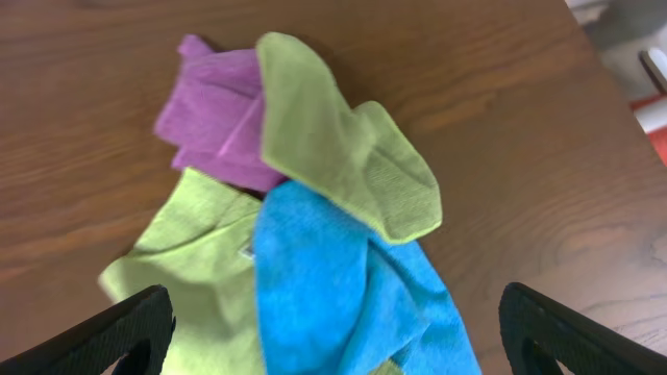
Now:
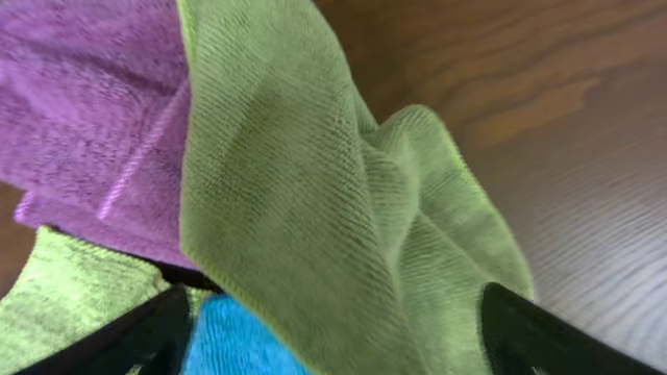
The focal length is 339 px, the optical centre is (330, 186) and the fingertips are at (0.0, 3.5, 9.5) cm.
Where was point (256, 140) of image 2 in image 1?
[294, 111]
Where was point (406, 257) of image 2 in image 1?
[366, 169]
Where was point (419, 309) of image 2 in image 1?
[375, 192]
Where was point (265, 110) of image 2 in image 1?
[297, 99]
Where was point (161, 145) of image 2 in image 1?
[250, 120]
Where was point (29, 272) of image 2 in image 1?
[177, 192]
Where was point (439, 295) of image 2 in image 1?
[384, 186]
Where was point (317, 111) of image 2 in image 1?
[318, 98]
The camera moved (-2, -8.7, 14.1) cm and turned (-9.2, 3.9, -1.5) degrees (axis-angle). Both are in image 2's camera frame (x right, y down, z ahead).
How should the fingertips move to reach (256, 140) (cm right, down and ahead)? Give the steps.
Match in image 1: (294, 111)
Lens distortion: small
With the camera's turn undone = (294, 111) rotated by (9.2, -3.9, 1.5) degrees = (271, 49)
Shift in y = 49 - 140 = -91 px
Pixels from centre = 49 - 186 = -137 px
Depth = (focal length × move down - pixels from centre × move ahead) / shift = (339 × (-8.7) - (-137) × 14.1) / (-91) = (-2949.3 - (-1931.7)) / (-91) = -1017.6 / (-91) = 11.2 cm
Right of the camera = (x - centre x) × depth / focal length = (256 - 330) × 11.2 / 339 = -2.4 cm
Down from the camera = (y - centre y) × depth / focal length = (140 - 186) × 11.2 / 339 = -1.5 cm
From the fingertips = (right, down, depth) - fingertips = (-2.4, -1.5, 11.2) - (0.0, 3.5, 9.5) = (-2.4, -5.0, 1.7) cm
Is that point where the fingertips would close? no
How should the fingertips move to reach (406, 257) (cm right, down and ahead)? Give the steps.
Match in image 1: (366, 169)
Lens distortion: small
With the camera's turn undone = (366, 169) rotated by (9.2, -3.9, 1.5) degrees = (344, 114)
Shift in y = 114 - 257 = -143 px
Pixels from centre = 114 - 186 = -72 px
Depth = (focal length × move down - pixels from centre × move ahead) / shift = (339 × (-8.7) - (-72) × 14.1) / (-143) = (-2949.3 - (-1015.2)) / (-143) = -1934.1 / (-143) = 13.5 cm
Right of the camera = (x - centre x) × depth / focal length = (406 - 330) × 13.5 / 339 = 3.0 cm
Down from the camera = (y - centre y) × depth / focal length = (257 - 186) × 13.5 / 339 = 2.8 cm
From the fingertips = (right, down, depth) - fingertips = (3.0, 2.8, 13.5) - (0.0, 3.5, 9.5) = (3.0, -0.7, 4.0) cm
Is that point where the fingertips would close? no
